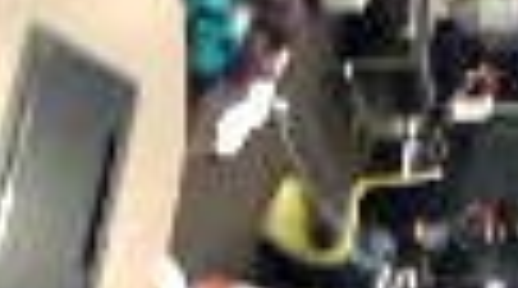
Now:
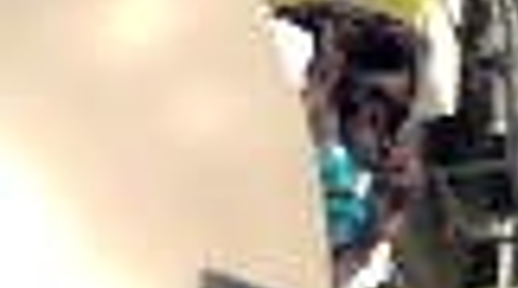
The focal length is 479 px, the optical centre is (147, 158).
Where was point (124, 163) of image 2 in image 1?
out of view
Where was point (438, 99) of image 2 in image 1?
out of view
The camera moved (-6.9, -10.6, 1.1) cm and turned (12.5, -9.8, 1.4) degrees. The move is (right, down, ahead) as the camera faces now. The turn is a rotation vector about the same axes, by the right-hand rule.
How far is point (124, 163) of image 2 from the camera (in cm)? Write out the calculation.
Match in image 1: out of view, so can't triangulate
Depth by eye ≈ 32.2 cm
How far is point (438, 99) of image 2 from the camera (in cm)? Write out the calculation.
Match in image 1: out of view, so can't triangulate
Depth by eye ≈ 238.4 cm
